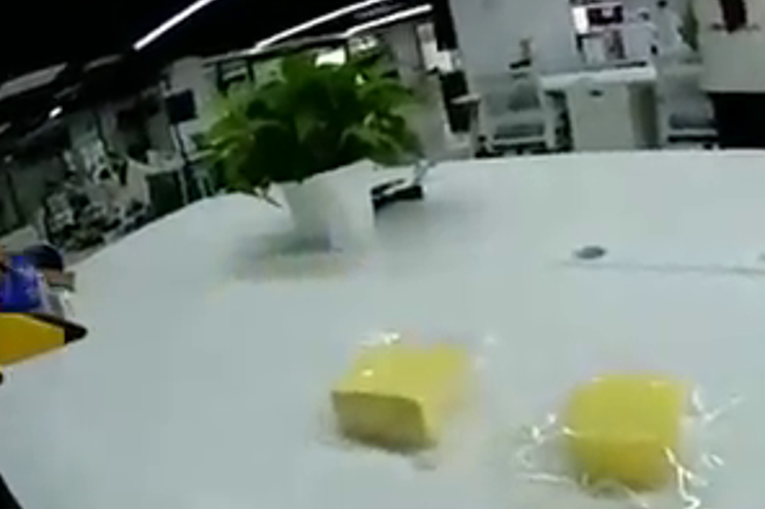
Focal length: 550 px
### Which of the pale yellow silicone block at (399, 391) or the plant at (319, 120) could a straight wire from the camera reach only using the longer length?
the plant

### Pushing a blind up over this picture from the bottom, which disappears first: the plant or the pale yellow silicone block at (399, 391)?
the pale yellow silicone block

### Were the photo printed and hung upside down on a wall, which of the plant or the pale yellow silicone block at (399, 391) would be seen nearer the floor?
the plant

